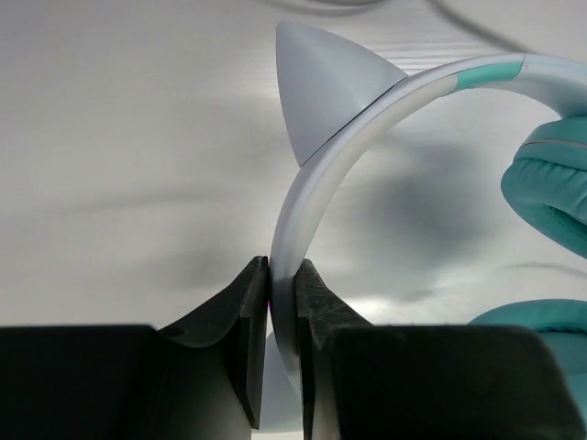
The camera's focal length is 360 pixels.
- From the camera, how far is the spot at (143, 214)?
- 20.7 centimeters, roughly.
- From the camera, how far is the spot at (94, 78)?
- 18.9 centimeters, roughly.
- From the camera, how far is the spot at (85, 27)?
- 18.4 centimeters, roughly.
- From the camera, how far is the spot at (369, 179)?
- 21.9 centimeters, roughly.
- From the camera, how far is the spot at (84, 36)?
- 18.4 centimeters, roughly.
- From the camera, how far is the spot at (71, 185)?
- 19.9 centimeters, roughly.
